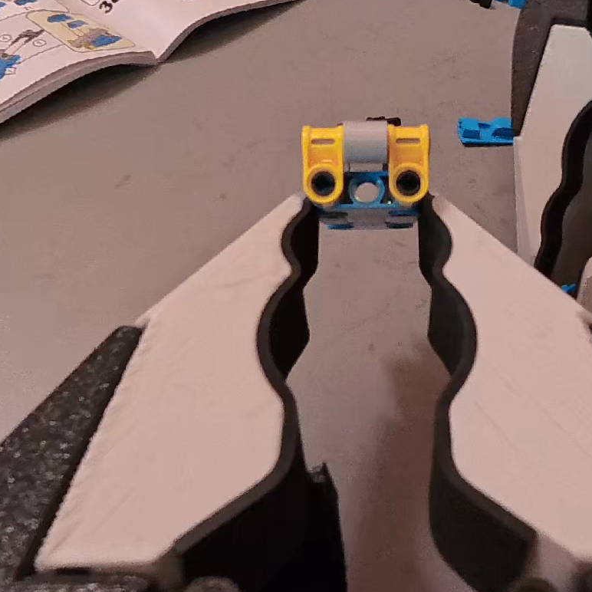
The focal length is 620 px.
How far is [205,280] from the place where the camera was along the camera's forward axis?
0.348 ft

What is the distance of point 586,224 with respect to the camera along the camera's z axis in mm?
264

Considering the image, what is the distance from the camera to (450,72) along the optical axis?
32.4 centimetres

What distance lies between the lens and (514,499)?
2.66 inches

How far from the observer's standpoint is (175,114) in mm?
281

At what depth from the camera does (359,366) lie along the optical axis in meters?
0.211
